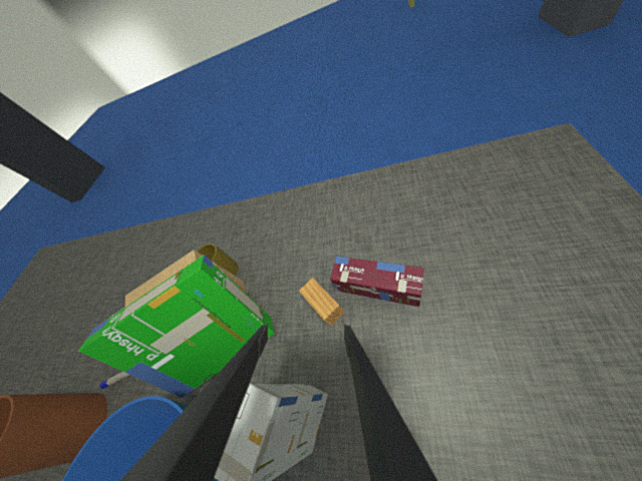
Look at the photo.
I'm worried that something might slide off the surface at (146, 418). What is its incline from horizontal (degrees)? 75 degrees
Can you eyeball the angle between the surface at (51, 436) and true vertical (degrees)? 0 degrees
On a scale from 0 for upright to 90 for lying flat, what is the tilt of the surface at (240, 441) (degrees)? 90 degrees
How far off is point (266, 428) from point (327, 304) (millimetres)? 150 millimeters
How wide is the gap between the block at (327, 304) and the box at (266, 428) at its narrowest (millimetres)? 74 millimeters
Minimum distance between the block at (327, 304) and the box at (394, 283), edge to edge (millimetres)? 14 millimeters
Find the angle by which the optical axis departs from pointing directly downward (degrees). 36 degrees
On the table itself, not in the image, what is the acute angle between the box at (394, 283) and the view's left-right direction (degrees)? 17 degrees
